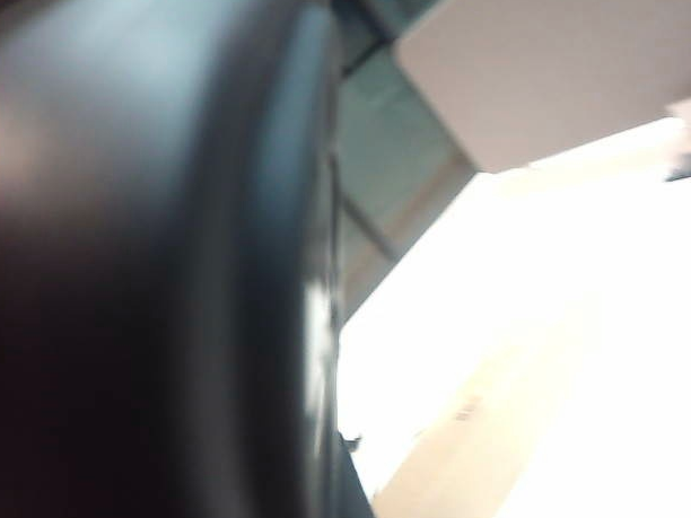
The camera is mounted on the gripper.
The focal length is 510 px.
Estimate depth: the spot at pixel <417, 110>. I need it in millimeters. The camera is 3516 mm from the spot at pixel <417, 110>.
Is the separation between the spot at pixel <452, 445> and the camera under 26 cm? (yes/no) No.
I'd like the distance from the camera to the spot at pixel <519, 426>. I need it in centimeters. About 44 cm from the camera.
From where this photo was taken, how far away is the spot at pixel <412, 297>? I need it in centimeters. Around 89 cm.
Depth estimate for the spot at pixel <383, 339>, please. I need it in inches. The depth is 33 in.
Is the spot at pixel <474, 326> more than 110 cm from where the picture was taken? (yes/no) No.
